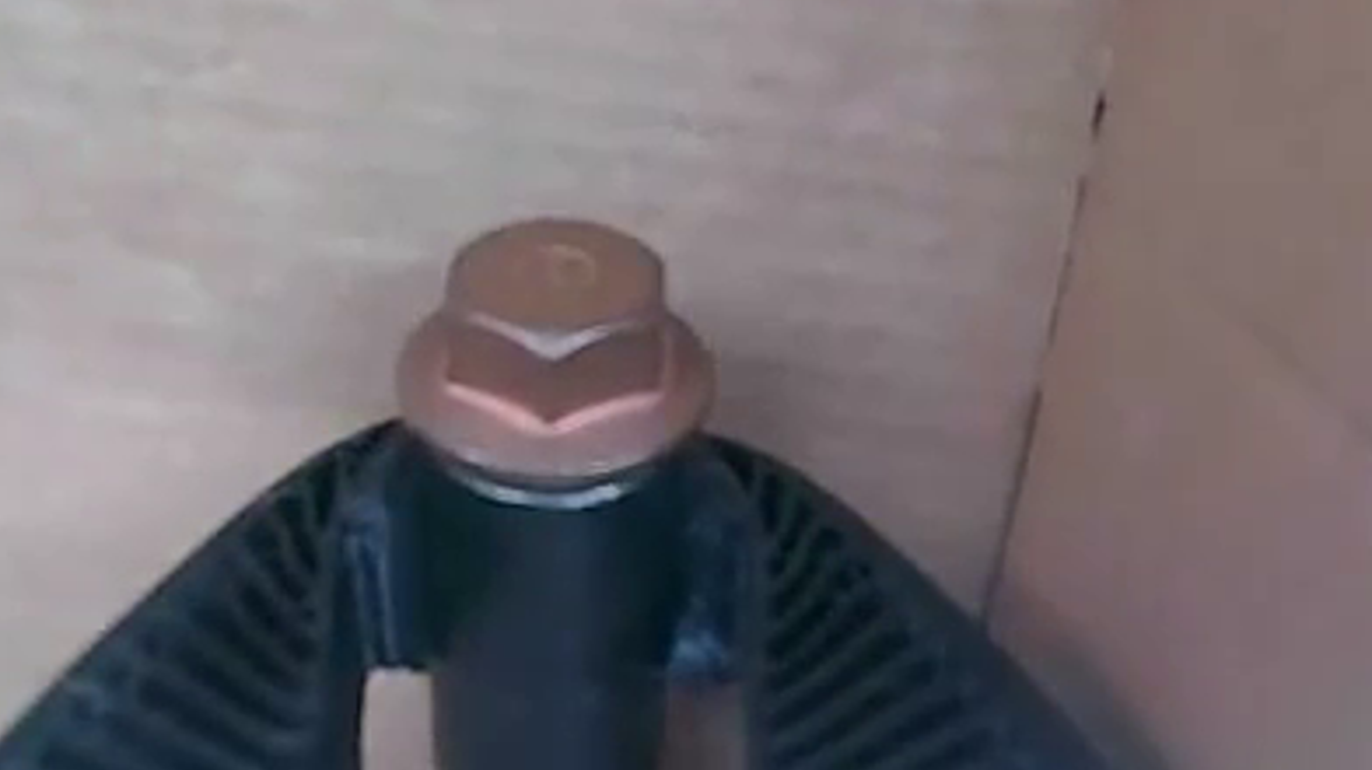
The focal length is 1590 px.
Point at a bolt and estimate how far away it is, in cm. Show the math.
Position in the image: (554, 376)
Endpoints: (446, 294), (687, 429)
Size in the image = sqrt((687 - 446)^2 + (429 - 294)^2) = 276 px
Real size ≈ 1.9 cm
Depth = focal length * real size / size in the image = 1590 * 1.9 / 276 = 10.9 cm
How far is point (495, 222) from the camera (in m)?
0.139
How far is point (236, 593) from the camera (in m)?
0.102
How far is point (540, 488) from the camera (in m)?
0.105
